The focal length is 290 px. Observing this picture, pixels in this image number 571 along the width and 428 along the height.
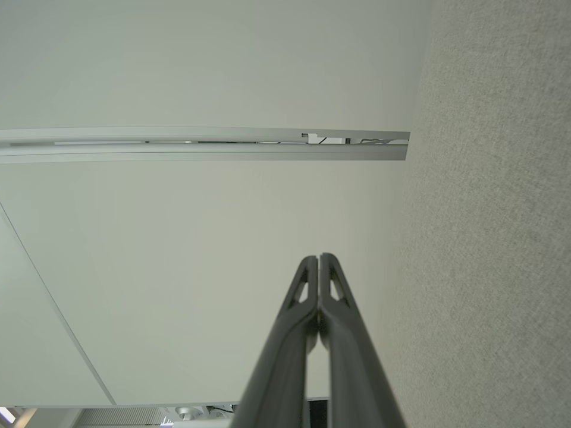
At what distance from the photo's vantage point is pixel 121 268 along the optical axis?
0.79 meters

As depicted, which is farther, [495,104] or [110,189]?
[110,189]

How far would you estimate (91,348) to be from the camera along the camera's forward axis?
922mm

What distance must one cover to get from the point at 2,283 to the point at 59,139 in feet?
1.49

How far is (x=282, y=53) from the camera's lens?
57.2 cm

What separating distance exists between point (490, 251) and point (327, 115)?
493 mm

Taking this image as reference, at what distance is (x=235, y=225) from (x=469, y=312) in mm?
585

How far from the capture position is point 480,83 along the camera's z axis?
21.3cm

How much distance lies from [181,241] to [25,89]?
17.04 inches

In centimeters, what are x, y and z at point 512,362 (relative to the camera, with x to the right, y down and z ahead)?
(14.2, 9.4, 16.9)

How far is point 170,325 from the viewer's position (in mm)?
882

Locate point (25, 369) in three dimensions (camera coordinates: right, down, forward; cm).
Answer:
(-81.0, 48.6, 95.0)

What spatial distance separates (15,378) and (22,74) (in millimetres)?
953

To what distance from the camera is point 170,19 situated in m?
0.55

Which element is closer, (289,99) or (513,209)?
(513,209)

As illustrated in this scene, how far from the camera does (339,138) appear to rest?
657mm

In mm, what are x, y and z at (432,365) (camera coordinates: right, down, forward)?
(150, 157, 286)

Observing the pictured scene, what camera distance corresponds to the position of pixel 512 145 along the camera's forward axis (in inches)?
7.01

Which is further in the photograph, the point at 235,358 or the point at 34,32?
the point at 235,358

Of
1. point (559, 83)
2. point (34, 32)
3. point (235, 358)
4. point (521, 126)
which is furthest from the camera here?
point (235, 358)

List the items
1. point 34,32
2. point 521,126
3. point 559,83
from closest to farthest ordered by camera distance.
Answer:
point 559,83 → point 521,126 → point 34,32

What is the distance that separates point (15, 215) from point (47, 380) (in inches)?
23.83

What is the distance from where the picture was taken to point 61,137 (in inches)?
24.83
